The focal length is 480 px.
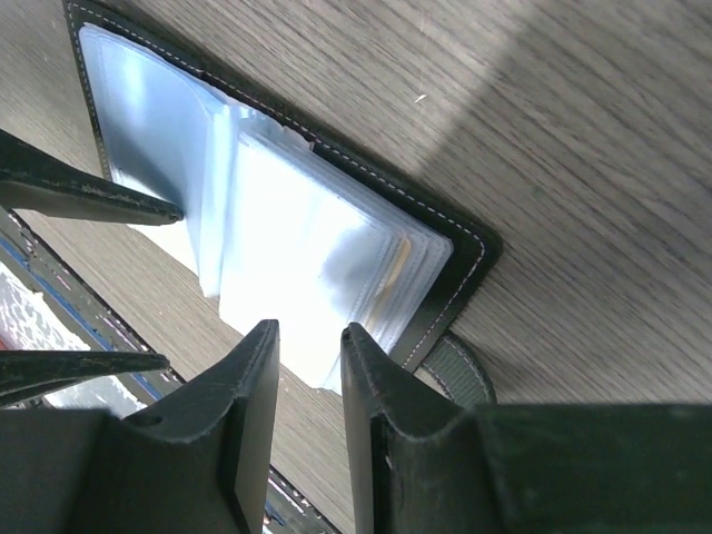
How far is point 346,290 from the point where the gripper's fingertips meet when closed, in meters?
0.02

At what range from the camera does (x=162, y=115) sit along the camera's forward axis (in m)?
0.15

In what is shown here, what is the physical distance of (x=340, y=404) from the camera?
0.710 ft

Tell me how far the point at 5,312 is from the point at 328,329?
1.800ft

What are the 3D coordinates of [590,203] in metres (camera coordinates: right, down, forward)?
(0.050, -0.014, 0.106)

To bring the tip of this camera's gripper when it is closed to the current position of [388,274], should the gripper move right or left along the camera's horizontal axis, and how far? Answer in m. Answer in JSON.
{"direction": "right", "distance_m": 0.024}

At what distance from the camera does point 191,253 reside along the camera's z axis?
0.639 ft

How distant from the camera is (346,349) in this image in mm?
121

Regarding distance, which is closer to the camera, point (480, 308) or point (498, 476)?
point (498, 476)

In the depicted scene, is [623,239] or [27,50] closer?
[623,239]

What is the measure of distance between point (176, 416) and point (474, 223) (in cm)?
8.3

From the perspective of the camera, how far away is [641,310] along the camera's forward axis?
4.47 inches

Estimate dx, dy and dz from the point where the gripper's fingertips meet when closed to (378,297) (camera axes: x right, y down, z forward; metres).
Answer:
(0.022, -0.011, -0.005)

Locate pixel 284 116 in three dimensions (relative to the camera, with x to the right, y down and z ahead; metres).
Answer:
(-0.021, -0.043, 0.137)

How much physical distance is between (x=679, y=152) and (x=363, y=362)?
2.84 inches

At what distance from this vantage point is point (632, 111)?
9.3 cm

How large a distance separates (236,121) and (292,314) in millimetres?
68

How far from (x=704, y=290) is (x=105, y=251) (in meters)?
0.28

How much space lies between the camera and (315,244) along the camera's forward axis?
0.14 metres

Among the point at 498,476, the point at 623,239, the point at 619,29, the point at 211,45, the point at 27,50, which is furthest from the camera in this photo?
the point at 27,50

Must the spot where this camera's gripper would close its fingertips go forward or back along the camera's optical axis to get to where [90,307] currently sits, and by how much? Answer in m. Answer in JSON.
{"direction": "forward", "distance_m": 0.199}

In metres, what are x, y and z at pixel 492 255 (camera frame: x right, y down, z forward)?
(0.034, -0.003, 0.124)

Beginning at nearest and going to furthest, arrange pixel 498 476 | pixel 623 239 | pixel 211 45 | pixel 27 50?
pixel 498 476 → pixel 623 239 → pixel 211 45 → pixel 27 50

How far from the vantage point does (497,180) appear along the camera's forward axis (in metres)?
0.12

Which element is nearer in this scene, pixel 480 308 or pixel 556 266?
pixel 556 266

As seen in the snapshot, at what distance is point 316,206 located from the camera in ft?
0.43

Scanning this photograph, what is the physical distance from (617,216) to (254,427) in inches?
3.37
